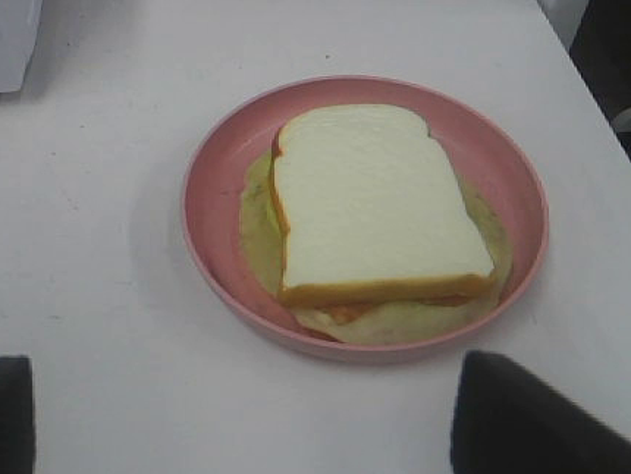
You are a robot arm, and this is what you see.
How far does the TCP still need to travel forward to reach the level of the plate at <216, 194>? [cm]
33.0 centimeters along the approach axis.
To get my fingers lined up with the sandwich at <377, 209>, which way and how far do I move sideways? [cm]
7.7 centimeters to the right or so.
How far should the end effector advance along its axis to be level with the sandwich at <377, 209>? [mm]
264 millimeters ahead.
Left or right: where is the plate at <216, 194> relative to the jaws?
Left!
